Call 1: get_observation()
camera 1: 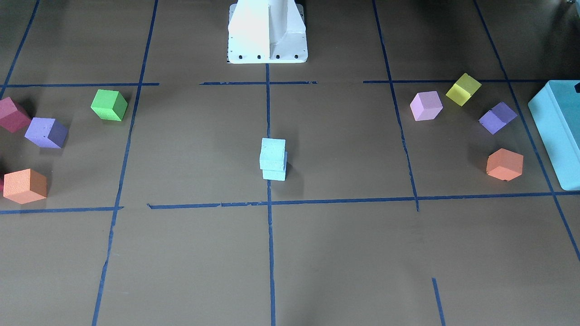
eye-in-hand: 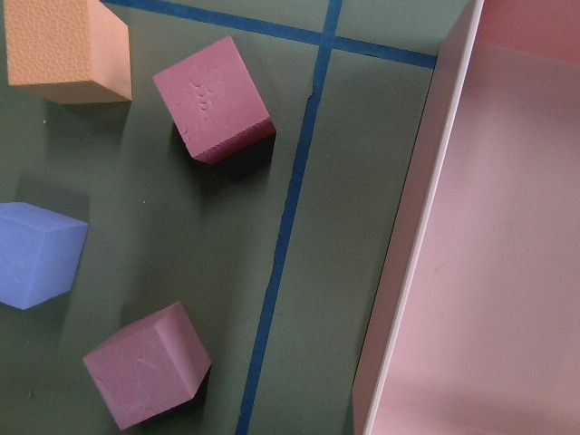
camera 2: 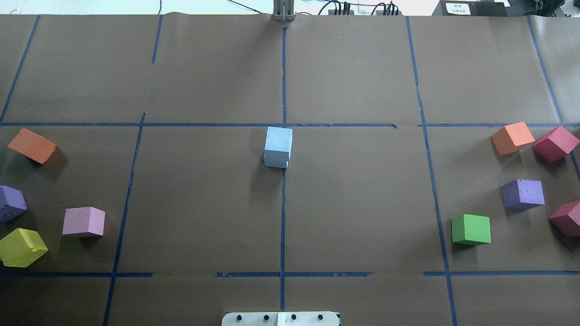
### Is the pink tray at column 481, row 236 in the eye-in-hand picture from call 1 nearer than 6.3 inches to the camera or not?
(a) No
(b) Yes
(a)

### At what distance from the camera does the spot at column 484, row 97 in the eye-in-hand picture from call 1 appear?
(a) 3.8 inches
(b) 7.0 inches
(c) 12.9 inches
(c)

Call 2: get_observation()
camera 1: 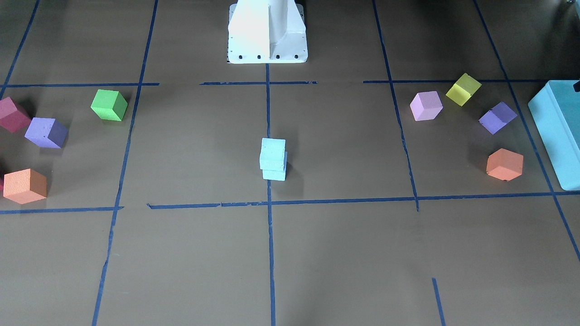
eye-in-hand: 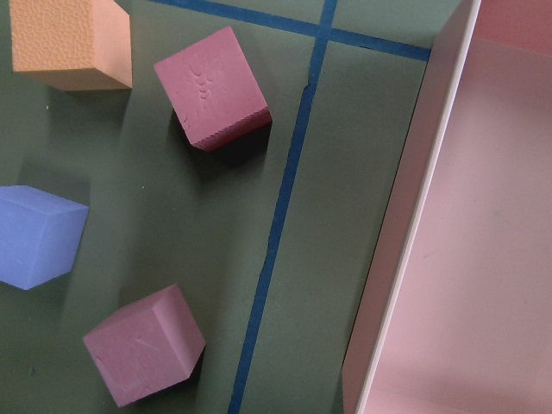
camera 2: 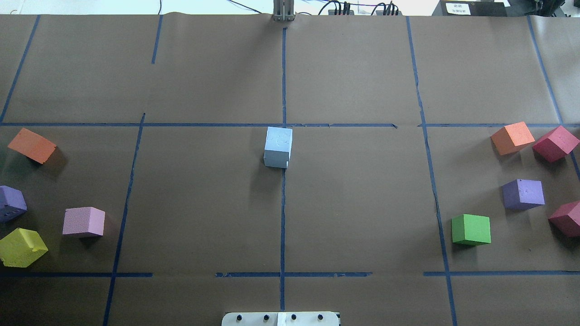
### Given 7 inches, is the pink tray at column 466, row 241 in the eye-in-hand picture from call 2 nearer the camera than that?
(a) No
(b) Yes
(a)

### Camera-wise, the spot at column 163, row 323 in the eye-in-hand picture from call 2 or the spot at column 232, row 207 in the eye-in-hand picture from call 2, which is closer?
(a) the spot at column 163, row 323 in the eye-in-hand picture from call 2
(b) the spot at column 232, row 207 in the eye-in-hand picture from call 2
(a)

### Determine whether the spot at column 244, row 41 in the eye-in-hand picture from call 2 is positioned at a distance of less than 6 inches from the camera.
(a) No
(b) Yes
(a)

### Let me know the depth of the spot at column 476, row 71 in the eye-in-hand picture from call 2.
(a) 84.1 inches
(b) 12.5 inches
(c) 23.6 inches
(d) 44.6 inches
(b)

